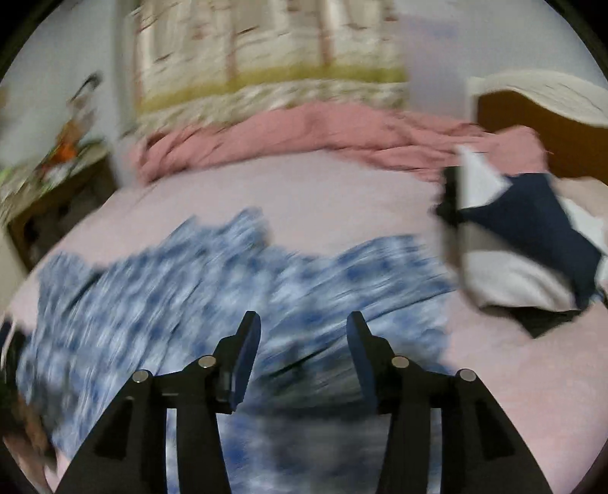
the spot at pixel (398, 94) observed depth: 992 millimetres
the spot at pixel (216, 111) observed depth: 1093 millimetres
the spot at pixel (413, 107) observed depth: 1055 millimetres
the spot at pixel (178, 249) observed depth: 382 millimetres
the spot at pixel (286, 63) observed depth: 874 millimetres
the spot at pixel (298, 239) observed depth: 390 millimetres
